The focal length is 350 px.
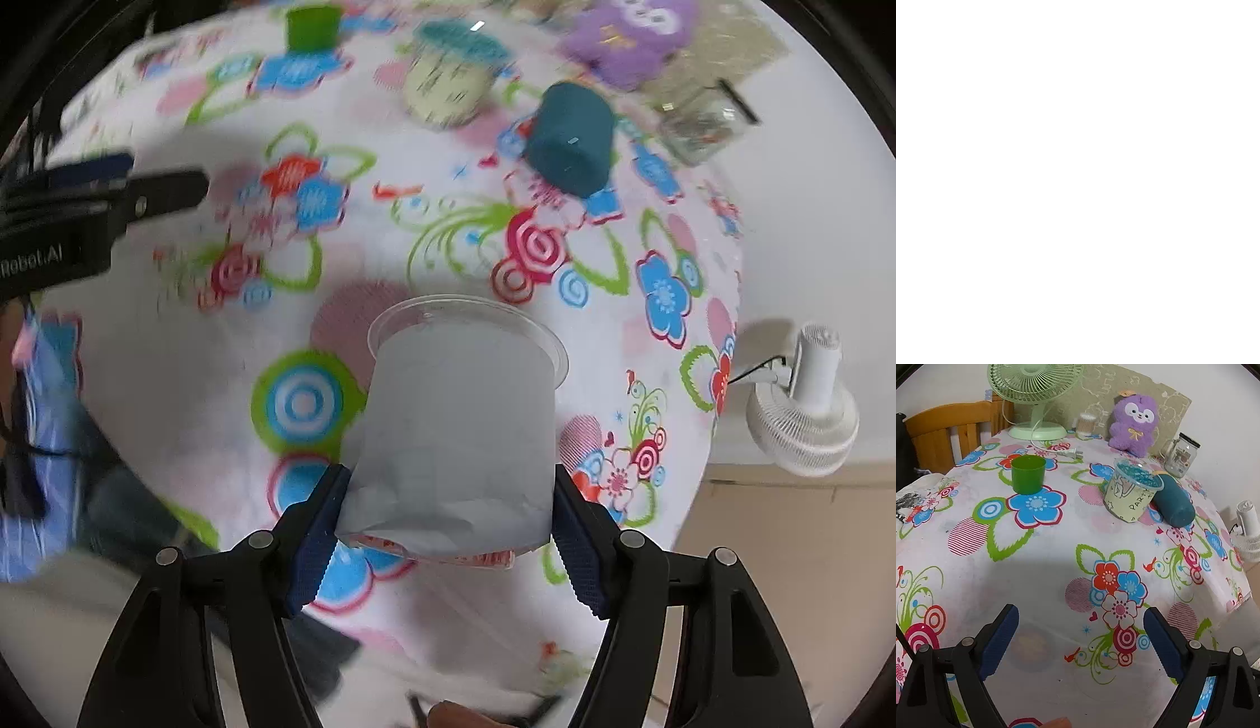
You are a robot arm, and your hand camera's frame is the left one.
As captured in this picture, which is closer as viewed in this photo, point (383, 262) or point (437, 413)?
point (437, 413)

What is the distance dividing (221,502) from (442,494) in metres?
0.135

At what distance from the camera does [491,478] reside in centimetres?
8.2

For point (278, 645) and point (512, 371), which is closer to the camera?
point (278, 645)

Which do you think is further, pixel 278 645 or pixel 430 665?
pixel 430 665

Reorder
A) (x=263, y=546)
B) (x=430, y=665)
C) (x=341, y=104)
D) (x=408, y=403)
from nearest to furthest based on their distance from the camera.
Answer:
1. (x=263, y=546)
2. (x=408, y=403)
3. (x=430, y=665)
4. (x=341, y=104)

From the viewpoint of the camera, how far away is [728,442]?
0.936 meters

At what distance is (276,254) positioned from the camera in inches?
6.47

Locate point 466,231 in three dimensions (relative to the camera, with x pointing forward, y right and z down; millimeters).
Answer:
(197, 13, -93)

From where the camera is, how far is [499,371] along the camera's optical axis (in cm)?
9.4

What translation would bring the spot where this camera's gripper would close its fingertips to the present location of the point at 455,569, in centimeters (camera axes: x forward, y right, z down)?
(4.1, 0.4, 6.7)

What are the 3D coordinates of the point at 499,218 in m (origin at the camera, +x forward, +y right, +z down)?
(0.204, 0.034, -0.107)

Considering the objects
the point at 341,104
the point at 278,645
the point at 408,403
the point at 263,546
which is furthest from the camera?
the point at 341,104

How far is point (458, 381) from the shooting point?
91mm

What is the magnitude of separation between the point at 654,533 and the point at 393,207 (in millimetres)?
296

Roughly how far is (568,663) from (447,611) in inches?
4.88

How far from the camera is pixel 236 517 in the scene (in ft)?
0.468

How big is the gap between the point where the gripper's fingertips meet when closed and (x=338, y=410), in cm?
6.9

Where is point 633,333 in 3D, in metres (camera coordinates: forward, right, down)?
(0.225, 0.137, -0.036)

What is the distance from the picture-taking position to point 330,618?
0.484 ft

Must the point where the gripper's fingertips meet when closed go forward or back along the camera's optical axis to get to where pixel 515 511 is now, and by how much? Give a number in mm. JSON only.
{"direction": "back", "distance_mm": 47}

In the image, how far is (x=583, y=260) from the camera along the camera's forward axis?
0.721 ft

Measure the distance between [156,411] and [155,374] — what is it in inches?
0.78

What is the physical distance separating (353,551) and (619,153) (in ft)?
1.320

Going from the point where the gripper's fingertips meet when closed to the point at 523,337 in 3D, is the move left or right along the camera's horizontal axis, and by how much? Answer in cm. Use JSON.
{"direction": "right", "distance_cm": 2.2}

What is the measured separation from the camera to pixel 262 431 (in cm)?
15.3

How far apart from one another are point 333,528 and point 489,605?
0.137 m
